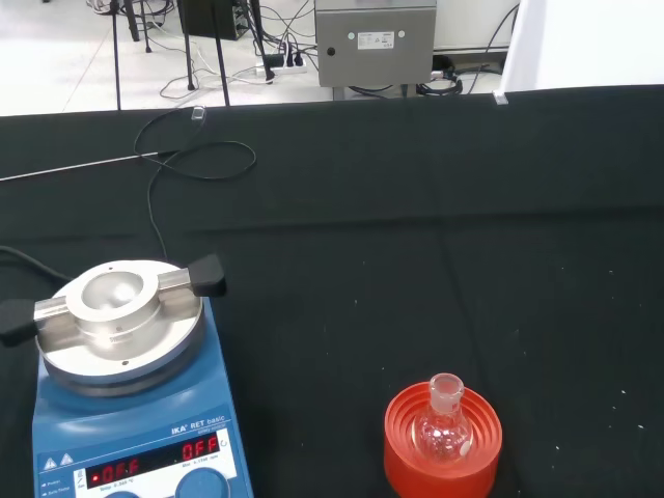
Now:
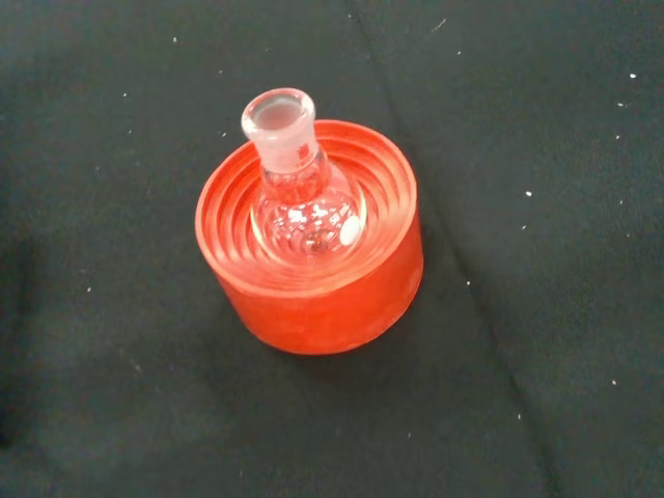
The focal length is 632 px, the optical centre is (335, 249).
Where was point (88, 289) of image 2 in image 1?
[303, 444]
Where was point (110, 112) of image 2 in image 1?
[319, 333]
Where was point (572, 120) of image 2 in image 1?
[588, 414]
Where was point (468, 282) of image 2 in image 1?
[519, 491]
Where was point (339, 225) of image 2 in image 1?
[459, 444]
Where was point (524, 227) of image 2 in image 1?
[552, 470]
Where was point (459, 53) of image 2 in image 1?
[524, 352]
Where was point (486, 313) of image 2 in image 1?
out of view
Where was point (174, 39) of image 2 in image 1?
[360, 297]
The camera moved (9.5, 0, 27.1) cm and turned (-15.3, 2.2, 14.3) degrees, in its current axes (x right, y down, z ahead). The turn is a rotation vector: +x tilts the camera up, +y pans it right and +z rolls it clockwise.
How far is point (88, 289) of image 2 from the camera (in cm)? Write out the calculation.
Same point in image 1: (303, 444)
Lens distortion: small
Without the rotation = (303, 444) rotated by (15.3, -2.2, -14.3) degrees = (307, 276)
Parallax in x = 307 - 88 = 219 px
Pixels from centre = 307 - 335 = -28 px
Depth = (focal length × move right - pixels from centre × move ahead) / parallax = (632 × 9.5 - (-28) × 27.1) / 219 = (6004 - (-758.8)) / 219 = 6762.8 / 219 = 30.9 cm
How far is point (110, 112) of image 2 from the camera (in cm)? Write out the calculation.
Same point in image 1: (319, 333)
Lens distortion: small
Without the rotation = (319, 333) rotated by (15.3, -2.2, -14.3) degrees = (295, 169)
Parallax in x = 295 - 110 = 185 px
Pixels from centre = 295 - 335 = -40 px
Depth = (focal length × move right - pixels from centre × move ahead) / parallax = (632 × 9.5 - (-40) × 27.1) / 185 = (6004 - (-1084)) / 185 = 7088 / 185 = 38.3 cm
